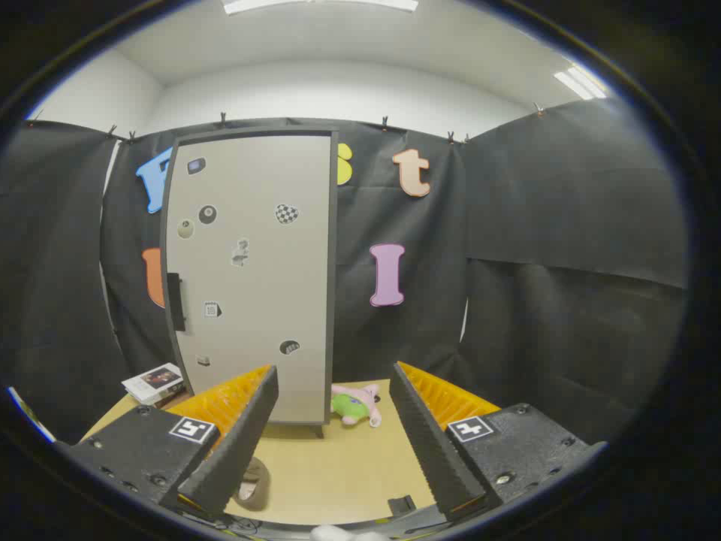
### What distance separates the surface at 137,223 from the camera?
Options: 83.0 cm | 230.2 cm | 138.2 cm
83.0 cm

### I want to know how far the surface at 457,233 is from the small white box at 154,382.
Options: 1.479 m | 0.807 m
1.479 m

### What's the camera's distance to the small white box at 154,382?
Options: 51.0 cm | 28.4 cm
51.0 cm

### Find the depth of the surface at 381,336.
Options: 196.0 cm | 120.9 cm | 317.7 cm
120.9 cm

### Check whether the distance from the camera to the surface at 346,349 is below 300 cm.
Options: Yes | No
Yes

